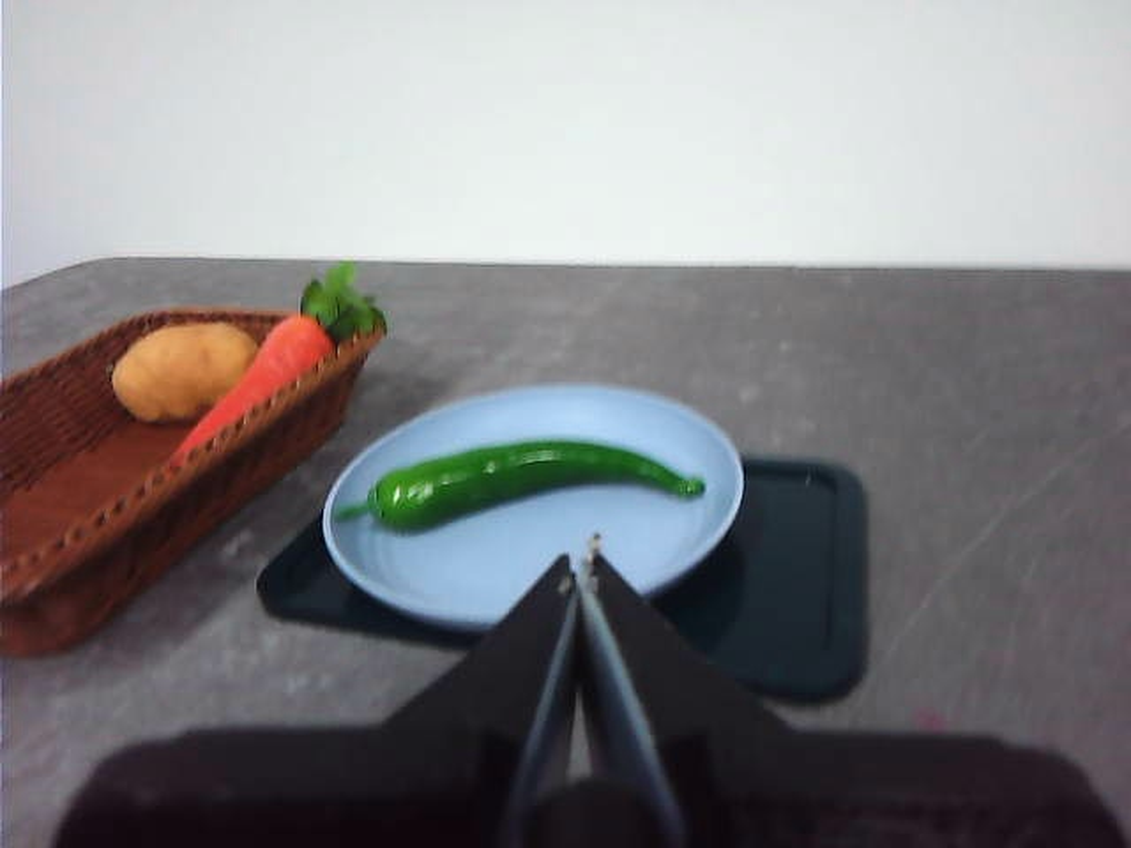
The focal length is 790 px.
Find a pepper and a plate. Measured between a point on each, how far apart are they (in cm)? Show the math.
Pepper: pixel (520, 476), depth ≈ 40.1 cm
Plate: pixel (513, 566), depth ≈ 36.6 cm
Difference across the image ≈ 3.9 cm
Depth difference = 40.1 - 36.6 = 3.5 cm
Total distance = sqrt(difference across the image^2 + depth difference^2) = sqrt(3.9^2 + 3.5^2) = 5.2 cm
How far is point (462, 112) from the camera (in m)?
0.75
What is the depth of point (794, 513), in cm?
39.0
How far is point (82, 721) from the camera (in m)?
0.31
